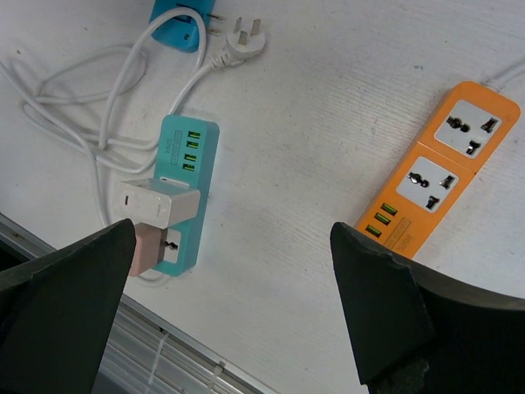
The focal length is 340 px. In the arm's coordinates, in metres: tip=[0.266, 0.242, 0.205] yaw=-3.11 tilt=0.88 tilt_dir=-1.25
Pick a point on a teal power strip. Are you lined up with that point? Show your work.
Teal power strip: at (188, 141)
Where the gripper would land if lowered straight down: (304, 198)
Gap right in the picture ~ -0.106 m
Gap up in the picture ~ 0.053 m
Picture right, in the arm's axes = (cos(yaw), sin(yaw)) = (cos(-3.11), sin(-3.11)) = (-1.000, -0.032)
Picture up, in the arm's axes = (-sin(yaw), cos(yaw)) = (0.032, -1.000)
Move = gap right * picture right + gap up * picture up = -0.106 * (-1.000, -0.032) + 0.053 * (0.032, -1.000) = (0.108, -0.050) m
Target = tip + move = (0.266, 0.242) + (0.108, -0.050) = (0.374, 0.192) m
Length of the move = sqrt(0.108**2 + (-0.050)**2) = 0.119 m
Lined up (within 0.02 m)? 0.119 >= 0.02, so no
